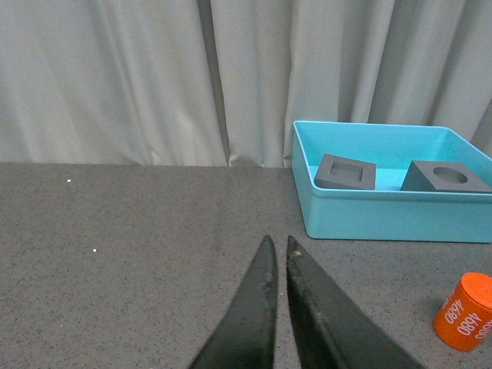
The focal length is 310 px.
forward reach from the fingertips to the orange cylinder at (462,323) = 5.2 in
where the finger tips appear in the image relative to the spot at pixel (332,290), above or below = Above
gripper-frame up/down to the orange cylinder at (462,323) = Down: 8.7 in
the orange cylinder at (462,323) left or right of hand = Right
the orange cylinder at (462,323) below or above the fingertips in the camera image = Below
